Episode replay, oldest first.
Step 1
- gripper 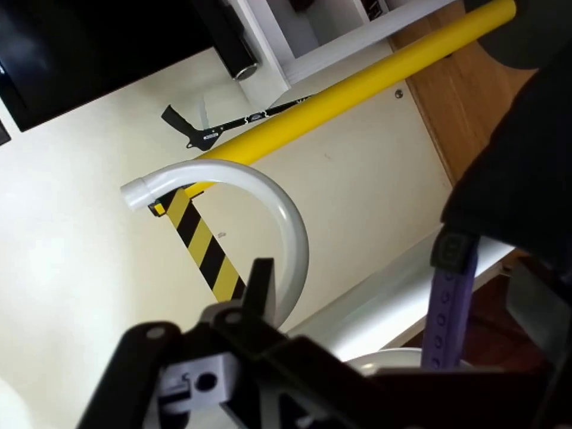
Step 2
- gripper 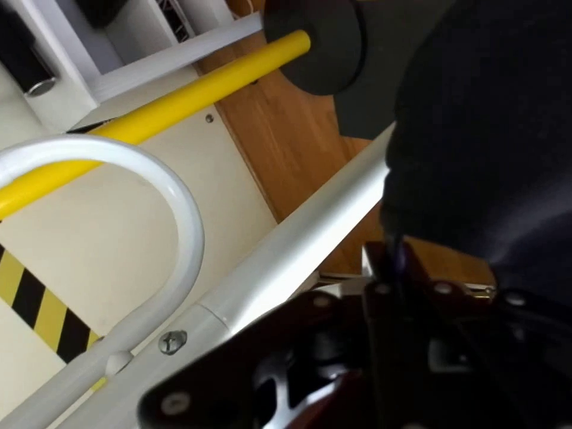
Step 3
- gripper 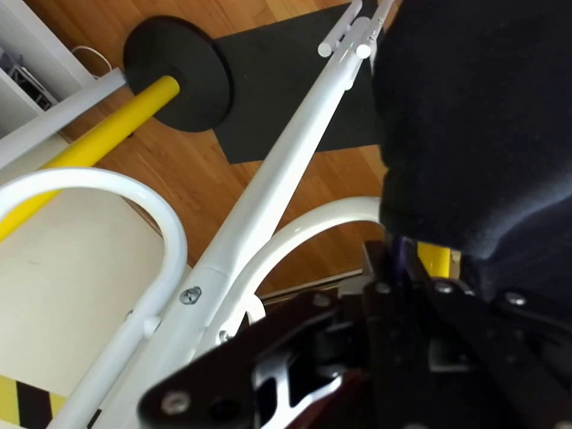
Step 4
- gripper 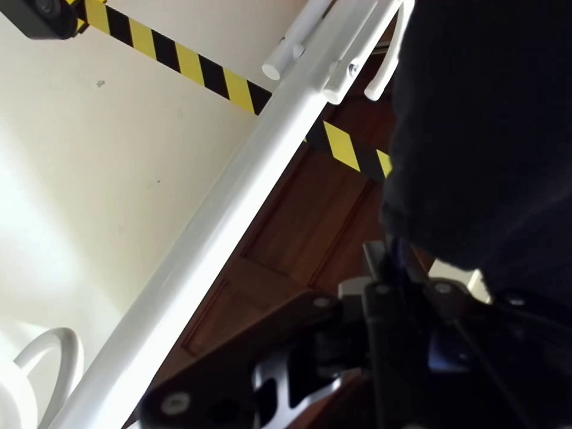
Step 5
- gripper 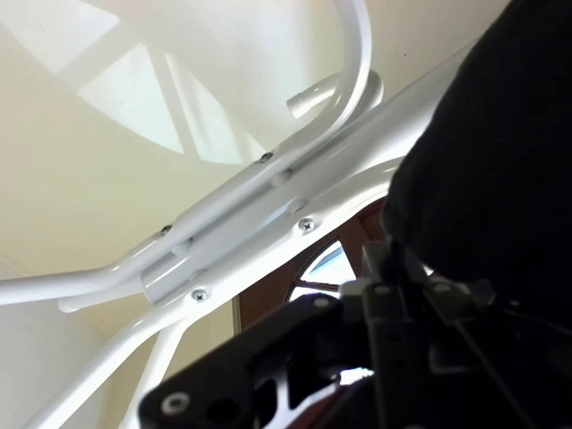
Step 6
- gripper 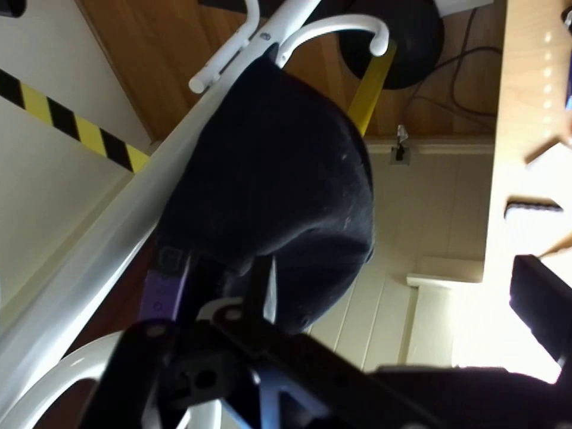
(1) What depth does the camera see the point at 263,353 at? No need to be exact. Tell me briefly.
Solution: Estimated at 0.1m.
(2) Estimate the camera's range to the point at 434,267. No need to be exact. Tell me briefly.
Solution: Roughly 1.6m.
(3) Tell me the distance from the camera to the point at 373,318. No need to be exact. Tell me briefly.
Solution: The point at 373,318 sits about 1.5m away.
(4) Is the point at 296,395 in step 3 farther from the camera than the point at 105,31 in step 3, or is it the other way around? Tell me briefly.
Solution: My answer is the point at 105,31 in step 3.
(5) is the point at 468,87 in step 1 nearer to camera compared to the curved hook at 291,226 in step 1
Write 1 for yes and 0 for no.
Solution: 0
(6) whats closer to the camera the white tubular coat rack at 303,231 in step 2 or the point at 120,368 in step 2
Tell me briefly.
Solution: The point at 120,368 in step 2 is the nearer one.
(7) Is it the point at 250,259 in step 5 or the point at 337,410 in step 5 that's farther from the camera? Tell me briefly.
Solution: I think the point at 250,259 in step 5.
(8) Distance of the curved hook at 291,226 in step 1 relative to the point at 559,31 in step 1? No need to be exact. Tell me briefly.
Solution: My estimate is 1.2m.
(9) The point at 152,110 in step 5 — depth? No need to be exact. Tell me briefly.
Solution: 1.5m or so.
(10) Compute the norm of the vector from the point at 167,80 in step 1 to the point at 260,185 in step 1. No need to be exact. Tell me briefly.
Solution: 1.3m
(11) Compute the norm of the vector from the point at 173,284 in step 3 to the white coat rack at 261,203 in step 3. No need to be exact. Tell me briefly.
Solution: I'd say 0.1m.
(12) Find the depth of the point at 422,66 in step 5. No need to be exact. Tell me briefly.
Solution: 1.7m, roughly.
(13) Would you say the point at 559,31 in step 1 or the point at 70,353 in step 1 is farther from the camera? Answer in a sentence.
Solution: The point at 70,353 in step 1 is the more distant one.
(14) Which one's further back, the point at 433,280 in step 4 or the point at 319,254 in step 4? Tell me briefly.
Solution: It's the point at 319,254 in step 4.
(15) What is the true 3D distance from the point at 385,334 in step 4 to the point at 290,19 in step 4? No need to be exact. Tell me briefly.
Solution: Somewhere around 2.1m.
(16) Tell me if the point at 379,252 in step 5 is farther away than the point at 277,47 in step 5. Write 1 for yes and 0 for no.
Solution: 0
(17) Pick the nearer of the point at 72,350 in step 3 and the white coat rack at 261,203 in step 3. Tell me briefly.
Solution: The white coat rack at 261,203 in step 3.
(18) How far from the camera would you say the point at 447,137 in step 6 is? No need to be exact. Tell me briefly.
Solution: I'd estimate 1.7m.
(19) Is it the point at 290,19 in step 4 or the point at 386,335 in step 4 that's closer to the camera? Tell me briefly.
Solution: Looks like the point at 386,335 in step 4.
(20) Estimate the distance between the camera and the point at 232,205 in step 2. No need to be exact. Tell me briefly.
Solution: The camera is 1.9m from the point at 232,205 in step 2.
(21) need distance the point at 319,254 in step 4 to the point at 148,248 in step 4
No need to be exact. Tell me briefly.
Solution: I'd say 0.7m.
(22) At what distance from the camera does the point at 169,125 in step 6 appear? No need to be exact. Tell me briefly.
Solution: Its depth is about 2.3m.
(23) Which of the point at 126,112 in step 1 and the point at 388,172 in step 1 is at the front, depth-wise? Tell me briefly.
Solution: That's the point at 126,112 in step 1.
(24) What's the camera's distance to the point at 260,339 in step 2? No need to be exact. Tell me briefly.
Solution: I'd say 0.1m.
